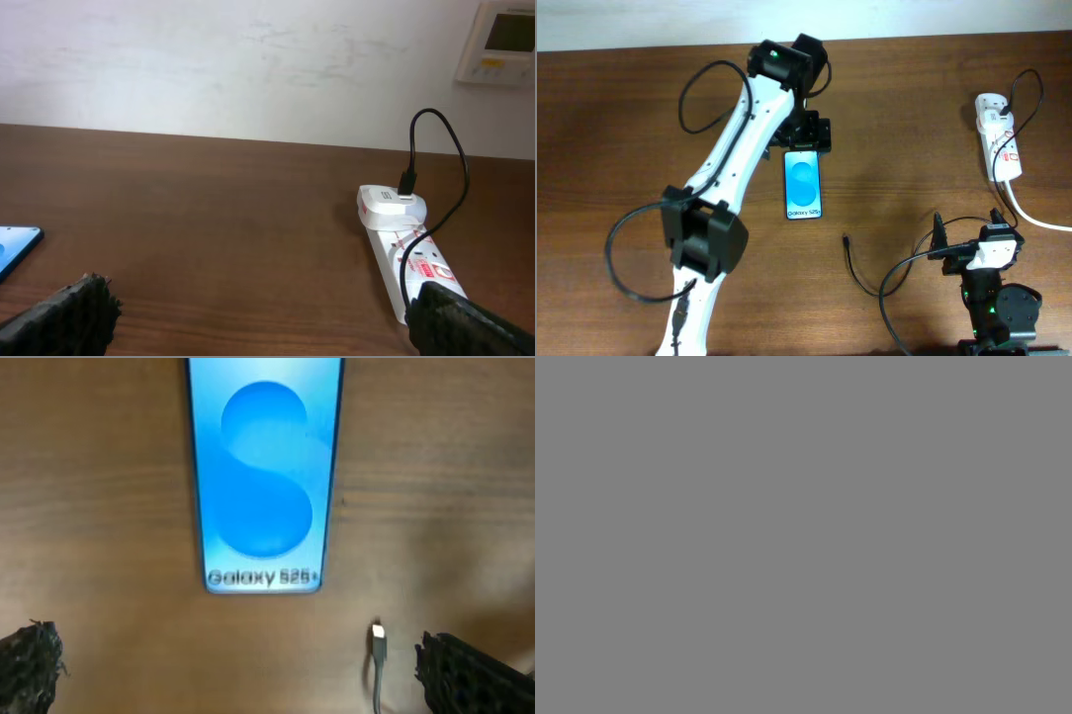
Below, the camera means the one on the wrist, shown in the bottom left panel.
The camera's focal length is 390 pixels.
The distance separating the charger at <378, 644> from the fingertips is 21.6 cm.
